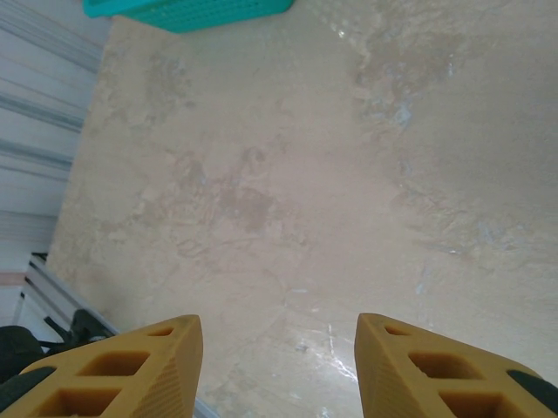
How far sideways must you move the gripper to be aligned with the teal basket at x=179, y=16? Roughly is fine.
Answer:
left 12 centimetres
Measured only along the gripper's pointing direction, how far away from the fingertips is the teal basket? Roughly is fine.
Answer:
37 centimetres
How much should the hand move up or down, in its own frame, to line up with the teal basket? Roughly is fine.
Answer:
up 9 centimetres
